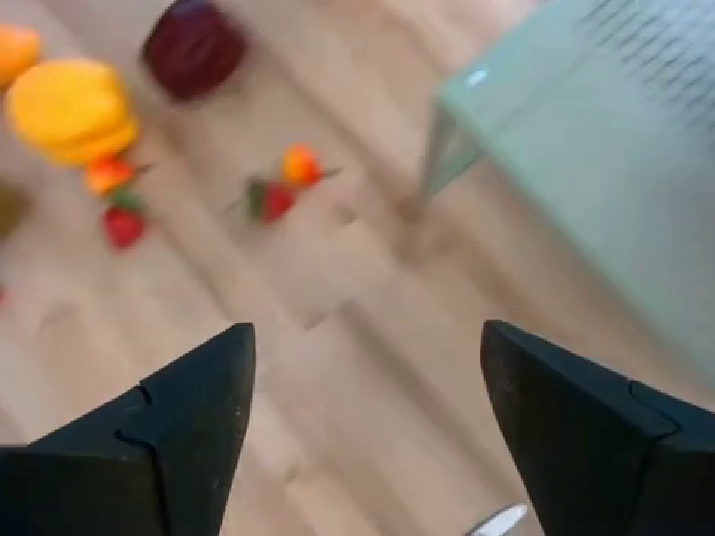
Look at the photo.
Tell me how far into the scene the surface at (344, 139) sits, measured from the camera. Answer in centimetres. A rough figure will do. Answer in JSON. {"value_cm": 40}
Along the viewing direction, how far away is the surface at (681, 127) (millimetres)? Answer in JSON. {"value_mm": 257}
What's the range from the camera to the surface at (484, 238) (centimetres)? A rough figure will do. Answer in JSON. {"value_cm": 39}
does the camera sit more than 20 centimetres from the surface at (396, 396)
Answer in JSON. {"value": true}
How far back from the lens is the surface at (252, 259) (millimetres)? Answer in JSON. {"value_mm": 385}
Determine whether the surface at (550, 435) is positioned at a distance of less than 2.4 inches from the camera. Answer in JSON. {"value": false}
